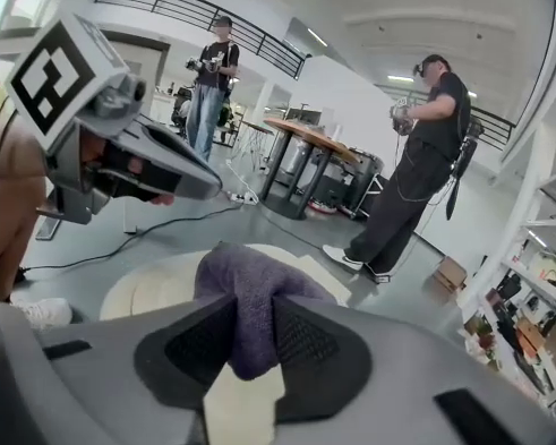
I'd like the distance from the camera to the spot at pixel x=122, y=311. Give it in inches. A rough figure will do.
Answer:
About 4 in.
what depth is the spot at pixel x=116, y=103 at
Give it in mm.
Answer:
About 70 mm.
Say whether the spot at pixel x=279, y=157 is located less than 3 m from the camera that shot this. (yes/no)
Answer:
Yes.
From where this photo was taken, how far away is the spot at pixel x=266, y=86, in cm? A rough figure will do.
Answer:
About 431 cm.
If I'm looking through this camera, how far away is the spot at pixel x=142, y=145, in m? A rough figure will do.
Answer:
About 0.09 m.
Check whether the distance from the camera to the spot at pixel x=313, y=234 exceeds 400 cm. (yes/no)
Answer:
No.
